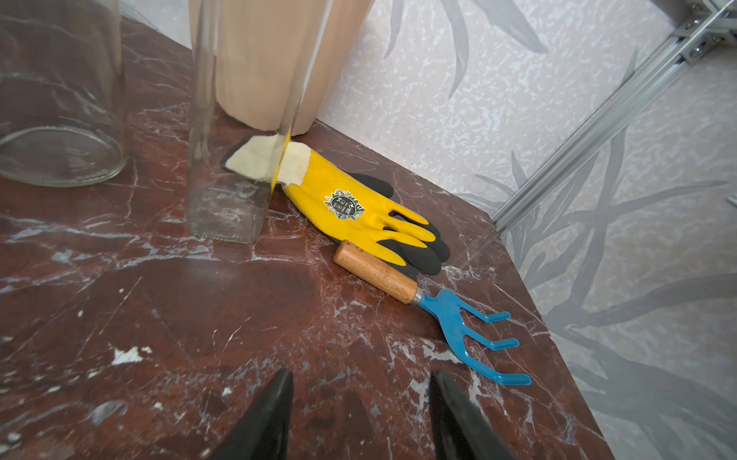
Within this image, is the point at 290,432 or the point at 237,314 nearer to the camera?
the point at 290,432

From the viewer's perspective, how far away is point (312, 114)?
348 millimetres

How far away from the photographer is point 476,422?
68 mm

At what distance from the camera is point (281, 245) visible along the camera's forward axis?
22.8cm

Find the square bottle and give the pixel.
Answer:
(228, 191)

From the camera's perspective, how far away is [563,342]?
39.1 centimetres

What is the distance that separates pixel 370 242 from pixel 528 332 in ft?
0.766

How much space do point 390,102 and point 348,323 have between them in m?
0.375

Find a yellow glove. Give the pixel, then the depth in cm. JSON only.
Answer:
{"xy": [351, 199], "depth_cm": 28.8}

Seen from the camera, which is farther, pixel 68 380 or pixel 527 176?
pixel 527 176

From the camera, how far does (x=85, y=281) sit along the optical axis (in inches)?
5.71

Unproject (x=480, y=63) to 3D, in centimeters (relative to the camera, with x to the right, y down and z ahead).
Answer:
(19.4, -25.4, 41.6)

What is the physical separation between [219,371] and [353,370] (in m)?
0.086

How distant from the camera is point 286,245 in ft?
0.755

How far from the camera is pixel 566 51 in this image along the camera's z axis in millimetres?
400

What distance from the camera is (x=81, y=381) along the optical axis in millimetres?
120

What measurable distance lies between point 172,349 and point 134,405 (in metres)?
0.027

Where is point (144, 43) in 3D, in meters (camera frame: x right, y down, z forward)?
(-0.287, -0.235, 0.345)

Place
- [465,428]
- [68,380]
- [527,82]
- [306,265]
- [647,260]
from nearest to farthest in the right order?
[465,428], [68,380], [306,265], [647,260], [527,82]
